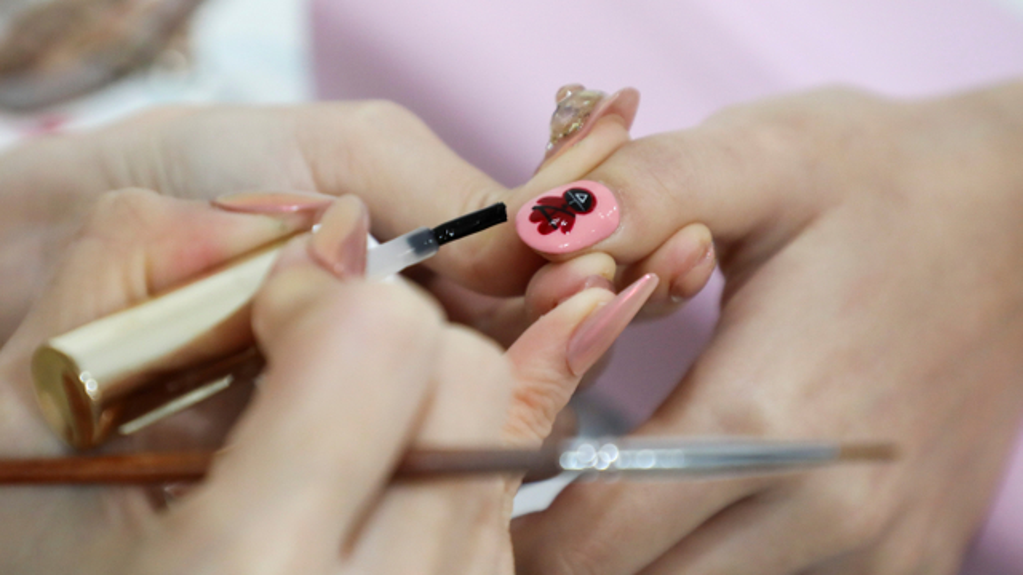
Of the two, the spot at x=72, y=291 and the spot at x=902, y=360, which is closest to the camera?

The spot at x=72, y=291, by the look of it.

Please determine how far apart the nail polish applicator near x=186, y=341 and the spot at x=662, y=165 are.

Somewhere around 0.089 metres.

Of the nail polish applicator and the spot at x=662, y=165, which is a longer way from the camera?

It's the spot at x=662, y=165.

how far is the spot at x=72, y=291 from the spot at x=846, y=280 in real life

About 0.143 metres apart.

What's the depth of the spot at x=846, y=280 in this frame?

It's roughly 0.191 metres from the lens.

